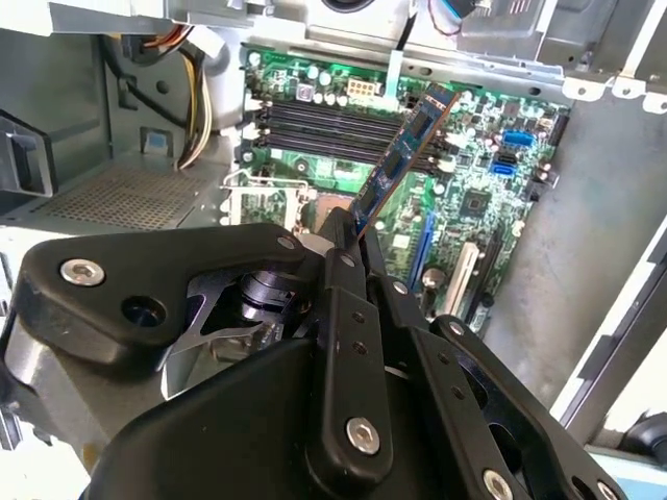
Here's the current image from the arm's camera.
In three-dimensional space, how far apart are the point at (436, 418) and the point at (599, 470)? Answer in meters. -> 0.039 meters
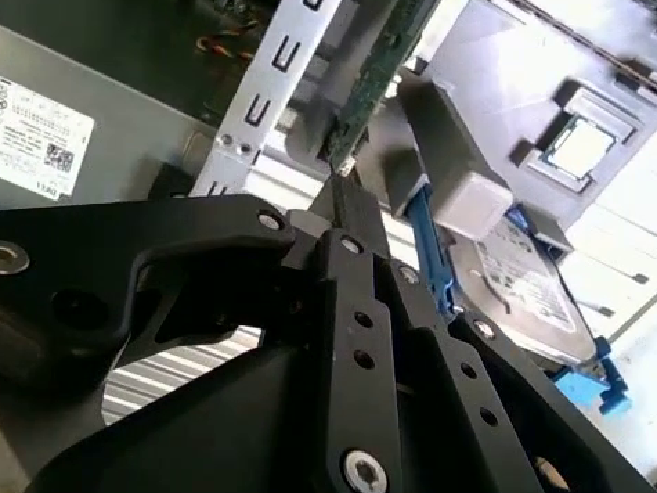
In three-dimensional space, how far apart are the point at (227, 17) and the point at (638, 125)? Answer in meters. -> 0.271 meters
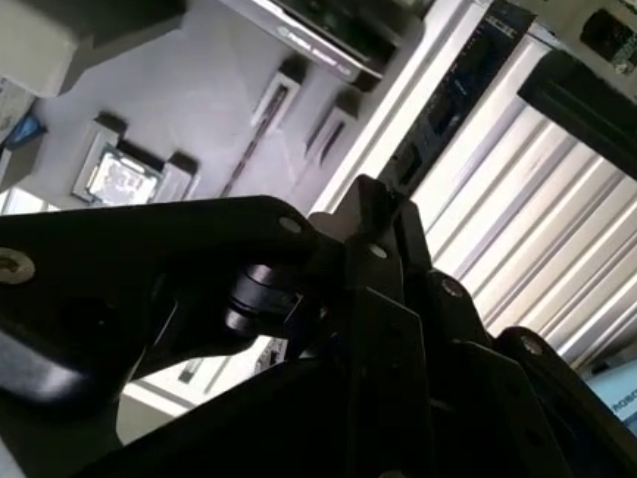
In three-dimensional space, how far apart are the point at (599, 353) and the point at (259, 391)? Answer in meters. -> 0.394 meters
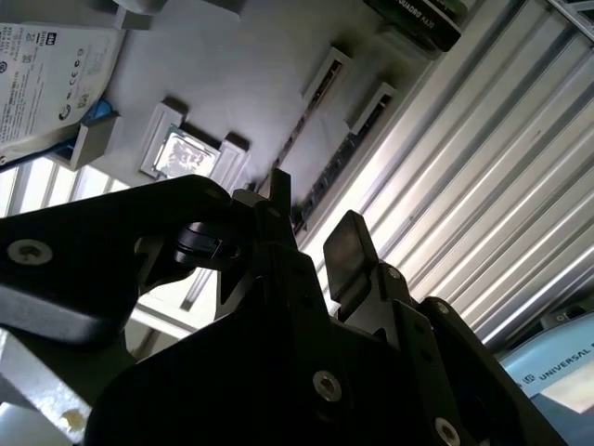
In three-dimensional space, how far apart are the point at (142, 256) and the point at (409, 190)? Answer in meters. -> 0.228 meters
